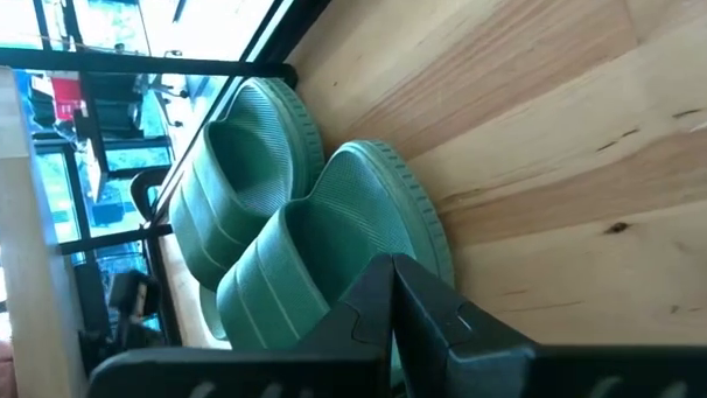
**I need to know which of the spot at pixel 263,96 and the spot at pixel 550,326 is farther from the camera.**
the spot at pixel 263,96

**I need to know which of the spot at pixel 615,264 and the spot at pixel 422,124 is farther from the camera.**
the spot at pixel 422,124

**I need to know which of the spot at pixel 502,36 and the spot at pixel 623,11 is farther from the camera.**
the spot at pixel 502,36

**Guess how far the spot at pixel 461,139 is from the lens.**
15.2 centimetres

